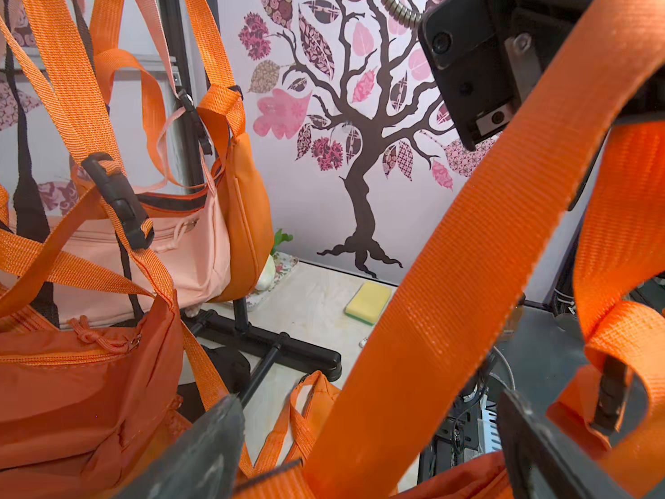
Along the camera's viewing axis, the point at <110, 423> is 202 millimetres out.
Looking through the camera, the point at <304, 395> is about 500 millimetres away.
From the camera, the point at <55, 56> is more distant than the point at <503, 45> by 103 millimetres.
